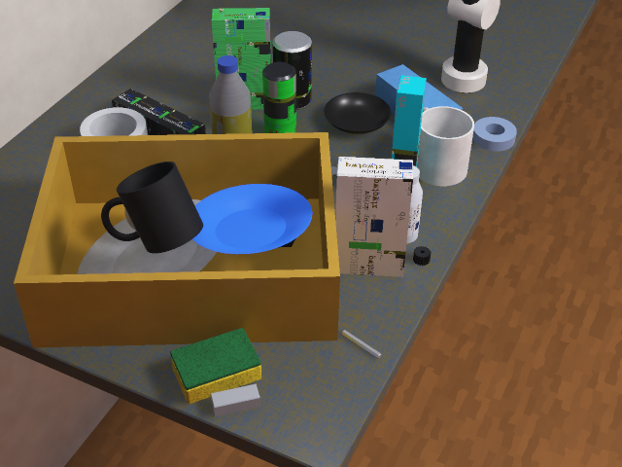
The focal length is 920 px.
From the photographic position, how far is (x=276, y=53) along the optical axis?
154.7 centimetres

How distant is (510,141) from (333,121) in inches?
11.72

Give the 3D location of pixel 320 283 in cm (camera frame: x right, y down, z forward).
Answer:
(1.1, 6.2, 115.0)

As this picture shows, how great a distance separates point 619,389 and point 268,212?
128.6cm

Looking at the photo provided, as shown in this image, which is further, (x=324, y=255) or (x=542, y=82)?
(x=542, y=82)

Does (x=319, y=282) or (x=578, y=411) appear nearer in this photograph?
(x=319, y=282)

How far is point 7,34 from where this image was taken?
4.789ft

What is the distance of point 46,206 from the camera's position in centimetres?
124.0

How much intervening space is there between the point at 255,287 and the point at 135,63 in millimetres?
734

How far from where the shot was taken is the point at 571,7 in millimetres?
1889

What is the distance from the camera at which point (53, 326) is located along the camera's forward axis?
1185mm

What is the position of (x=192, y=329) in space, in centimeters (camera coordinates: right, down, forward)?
(-15.3, 12.4, 119.8)

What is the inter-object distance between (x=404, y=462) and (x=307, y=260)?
89.5 cm

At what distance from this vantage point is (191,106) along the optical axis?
5.315 ft

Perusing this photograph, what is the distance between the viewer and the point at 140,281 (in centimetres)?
113.6

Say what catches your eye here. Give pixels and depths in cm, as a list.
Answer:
- gear [422, 256]: 131.9 cm
- sponge [216, 365]: 114.7 cm

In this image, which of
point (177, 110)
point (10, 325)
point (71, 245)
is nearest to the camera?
point (10, 325)

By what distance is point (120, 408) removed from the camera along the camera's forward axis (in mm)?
2166
